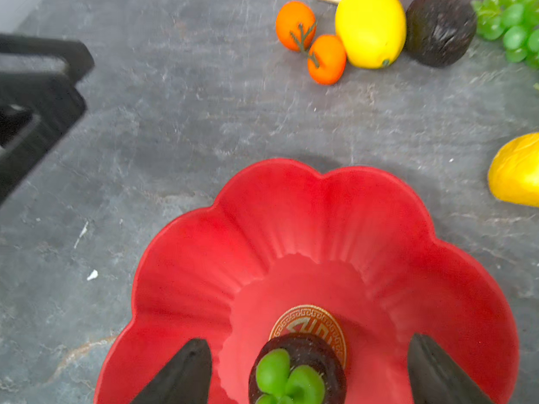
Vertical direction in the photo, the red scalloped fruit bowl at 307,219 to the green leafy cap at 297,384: down.
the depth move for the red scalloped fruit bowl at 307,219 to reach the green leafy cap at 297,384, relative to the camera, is closer
